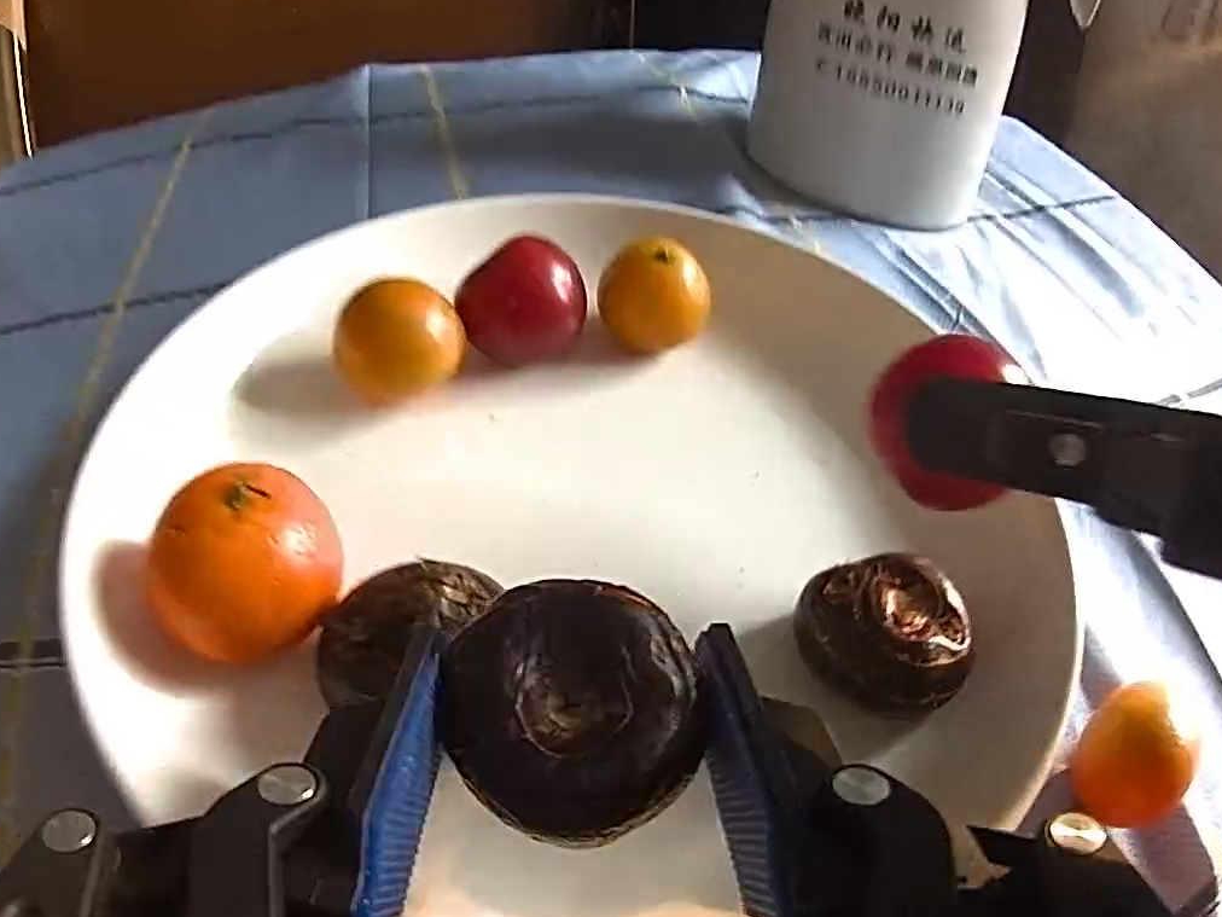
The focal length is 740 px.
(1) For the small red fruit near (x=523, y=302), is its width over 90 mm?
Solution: No
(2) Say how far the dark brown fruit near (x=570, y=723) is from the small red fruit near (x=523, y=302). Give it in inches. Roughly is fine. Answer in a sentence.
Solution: The estimated distance from the small red fruit near (x=523, y=302) to the dark brown fruit near (x=570, y=723) is 6 in.
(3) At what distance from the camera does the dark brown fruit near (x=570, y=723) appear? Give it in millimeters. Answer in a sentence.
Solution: Along the camera's viewing axis, the dark brown fruit near (x=570, y=723) is 97 mm out.
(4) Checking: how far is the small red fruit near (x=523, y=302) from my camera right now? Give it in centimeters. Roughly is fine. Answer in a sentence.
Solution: In this image, the depth of the small red fruit near (x=523, y=302) is roughly 21 cm.
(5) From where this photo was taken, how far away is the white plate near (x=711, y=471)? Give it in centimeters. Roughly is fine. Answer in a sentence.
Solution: Along the camera's viewing axis, the white plate near (x=711, y=471) is 21 cm out.
